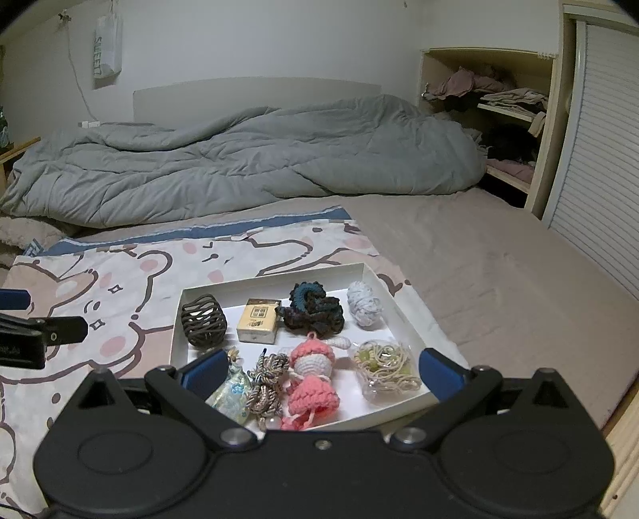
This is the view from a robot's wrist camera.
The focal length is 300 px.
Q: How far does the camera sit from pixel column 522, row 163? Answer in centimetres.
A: 97
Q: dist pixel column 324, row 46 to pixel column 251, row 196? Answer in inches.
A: 34
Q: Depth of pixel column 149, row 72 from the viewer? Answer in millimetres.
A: 880
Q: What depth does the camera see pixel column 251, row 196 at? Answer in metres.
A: 0.83
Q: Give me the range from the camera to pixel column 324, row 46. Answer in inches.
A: 42
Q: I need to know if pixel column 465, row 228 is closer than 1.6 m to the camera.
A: Yes.
